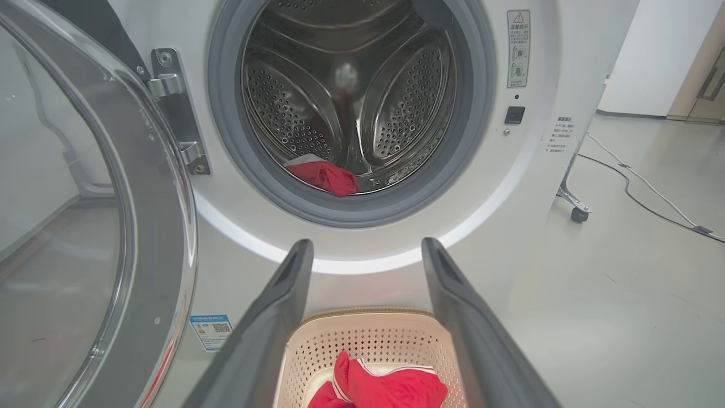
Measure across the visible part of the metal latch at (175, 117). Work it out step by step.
Physical size ≈ 12.9 cm
Opposite edges: (156, 49), (191, 173)
Size in pixels = √((191 − 156)² + (173 − 49)²) = 129 px
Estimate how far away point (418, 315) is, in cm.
43.1
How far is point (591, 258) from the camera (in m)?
0.774
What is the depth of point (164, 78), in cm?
25.0
